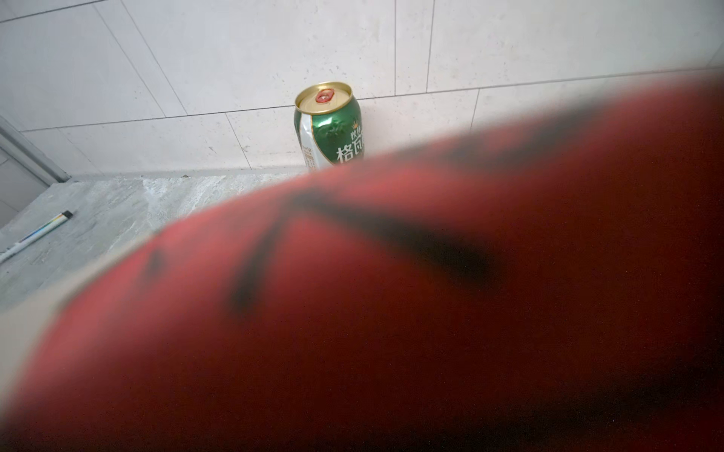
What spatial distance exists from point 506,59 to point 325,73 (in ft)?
0.649

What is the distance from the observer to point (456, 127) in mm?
327

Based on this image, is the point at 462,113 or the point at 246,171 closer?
the point at 462,113

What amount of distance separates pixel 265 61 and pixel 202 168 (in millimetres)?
216

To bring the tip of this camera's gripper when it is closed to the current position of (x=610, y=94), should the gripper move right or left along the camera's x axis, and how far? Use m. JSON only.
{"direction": "right", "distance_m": 0.279}

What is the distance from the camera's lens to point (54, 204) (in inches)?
16.38

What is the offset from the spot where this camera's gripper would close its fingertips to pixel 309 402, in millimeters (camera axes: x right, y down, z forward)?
(-5, -28, -57)

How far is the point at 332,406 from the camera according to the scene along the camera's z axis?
0.037 meters

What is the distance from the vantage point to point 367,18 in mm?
258

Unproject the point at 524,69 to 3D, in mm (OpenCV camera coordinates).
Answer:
(189, -175, 273)

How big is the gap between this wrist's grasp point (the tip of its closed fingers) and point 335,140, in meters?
0.198

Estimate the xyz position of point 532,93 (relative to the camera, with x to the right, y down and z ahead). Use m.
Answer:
(0.208, -0.159, 0.287)

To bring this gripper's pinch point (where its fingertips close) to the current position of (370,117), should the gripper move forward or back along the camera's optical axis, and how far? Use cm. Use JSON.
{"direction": "forward", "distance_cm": 23.7}

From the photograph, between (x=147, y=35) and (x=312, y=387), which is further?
(x=147, y=35)

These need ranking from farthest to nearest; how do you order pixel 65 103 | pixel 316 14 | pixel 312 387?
pixel 65 103 → pixel 316 14 → pixel 312 387

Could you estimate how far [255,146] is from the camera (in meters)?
0.387

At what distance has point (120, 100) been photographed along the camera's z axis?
360 millimetres

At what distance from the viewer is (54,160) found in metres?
0.458

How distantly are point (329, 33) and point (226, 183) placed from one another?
0.753 ft

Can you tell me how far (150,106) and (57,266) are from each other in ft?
0.764

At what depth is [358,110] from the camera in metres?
0.240

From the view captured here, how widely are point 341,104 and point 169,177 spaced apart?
340mm

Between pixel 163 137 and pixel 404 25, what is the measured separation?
0.376 m

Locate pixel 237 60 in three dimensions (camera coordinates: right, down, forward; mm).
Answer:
(-133, -205, 302)

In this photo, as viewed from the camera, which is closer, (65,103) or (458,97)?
(458,97)

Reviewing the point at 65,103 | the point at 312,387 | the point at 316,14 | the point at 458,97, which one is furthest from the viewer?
the point at 65,103

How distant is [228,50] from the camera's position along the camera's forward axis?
0.296m
